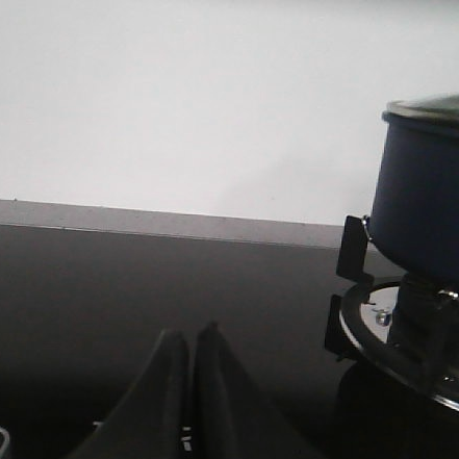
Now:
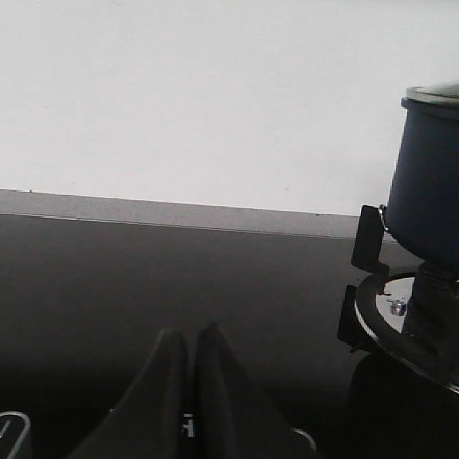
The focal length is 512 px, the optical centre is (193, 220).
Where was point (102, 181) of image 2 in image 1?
[87, 190]
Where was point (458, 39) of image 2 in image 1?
[439, 52]
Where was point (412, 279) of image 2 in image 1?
[396, 289]
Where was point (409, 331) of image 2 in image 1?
[394, 341]
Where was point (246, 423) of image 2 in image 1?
on the gripper
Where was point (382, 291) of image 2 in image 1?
[367, 301]
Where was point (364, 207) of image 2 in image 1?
[348, 217]
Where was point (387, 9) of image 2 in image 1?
[370, 23]
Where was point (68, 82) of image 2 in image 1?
[53, 91]
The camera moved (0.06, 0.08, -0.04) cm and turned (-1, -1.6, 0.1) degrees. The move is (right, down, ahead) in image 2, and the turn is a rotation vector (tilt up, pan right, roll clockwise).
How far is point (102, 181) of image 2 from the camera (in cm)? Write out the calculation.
In image 1: (87, 190)
Lens distortion: small
With the camera's turn undone = (87, 190) rotated by (1, 1.6, -0.1) degrees = (102, 181)
Disparity in x = 102 − 102 = 0 px, too small to triangulate
Estimated depth ≈ 57.6 cm
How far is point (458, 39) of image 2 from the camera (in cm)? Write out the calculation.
In image 1: (439, 52)
Lens distortion: small
With the camera's turn undone = (439, 52) rotated by (1, 1.6, -0.1) degrees = (458, 39)
Disparity in x = 458 − 458 = 0 px, too small to triangulate
Estimated depth ≈ 52.8 cm
